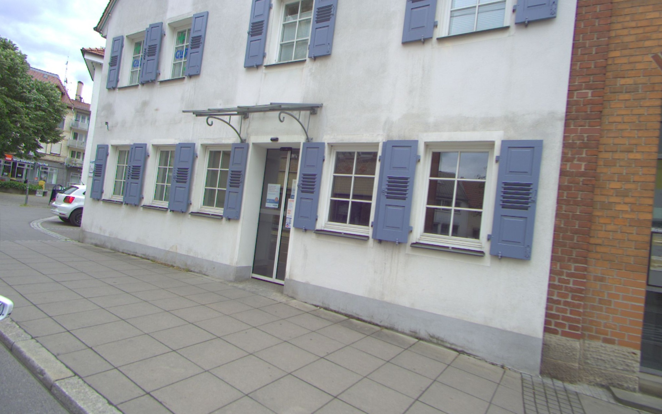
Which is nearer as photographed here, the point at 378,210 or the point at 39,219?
the point at 378,210

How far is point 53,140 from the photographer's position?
1479 inches

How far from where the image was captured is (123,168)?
28.8ft

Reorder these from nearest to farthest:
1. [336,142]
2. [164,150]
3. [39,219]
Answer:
[336,142] < [164,150] < [39,219]

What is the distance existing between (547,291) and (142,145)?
801 centimetres

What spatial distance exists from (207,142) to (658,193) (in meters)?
6.80

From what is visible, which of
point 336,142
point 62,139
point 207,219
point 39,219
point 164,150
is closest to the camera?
point 336,142

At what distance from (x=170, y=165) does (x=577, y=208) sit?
24.4 ft

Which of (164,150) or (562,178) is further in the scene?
(164,150)

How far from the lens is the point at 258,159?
631cm

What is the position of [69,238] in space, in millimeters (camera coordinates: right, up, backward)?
(-7248, -577, -9376)

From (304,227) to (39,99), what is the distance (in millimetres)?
39920

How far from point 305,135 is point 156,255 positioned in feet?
13.9

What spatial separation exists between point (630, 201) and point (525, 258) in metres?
1.23

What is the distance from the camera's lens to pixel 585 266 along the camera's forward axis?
375 cm

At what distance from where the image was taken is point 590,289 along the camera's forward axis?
3.78 m

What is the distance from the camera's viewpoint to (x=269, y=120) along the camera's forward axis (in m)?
5.97

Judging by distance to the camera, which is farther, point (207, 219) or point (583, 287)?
point (207, 219)

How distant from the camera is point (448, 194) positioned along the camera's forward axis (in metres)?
8.34

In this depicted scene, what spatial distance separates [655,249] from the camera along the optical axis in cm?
377

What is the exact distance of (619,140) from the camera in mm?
3794

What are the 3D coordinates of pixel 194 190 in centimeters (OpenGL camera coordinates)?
(-277, 49, -682)

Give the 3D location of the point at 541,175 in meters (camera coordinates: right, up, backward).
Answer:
(2.36, 0.44, -3.85)
